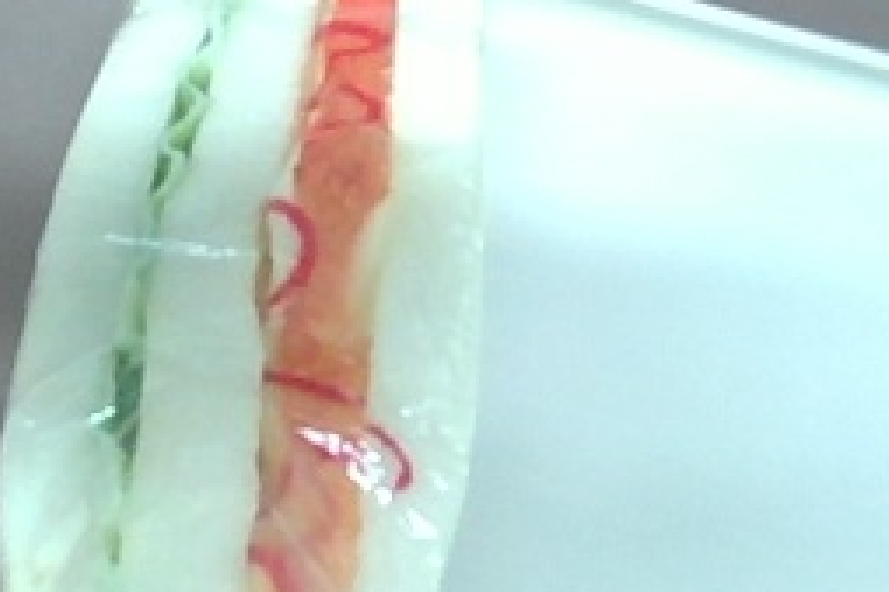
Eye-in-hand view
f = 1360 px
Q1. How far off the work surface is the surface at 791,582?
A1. 0.000 m

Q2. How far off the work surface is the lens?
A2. 0.287 m

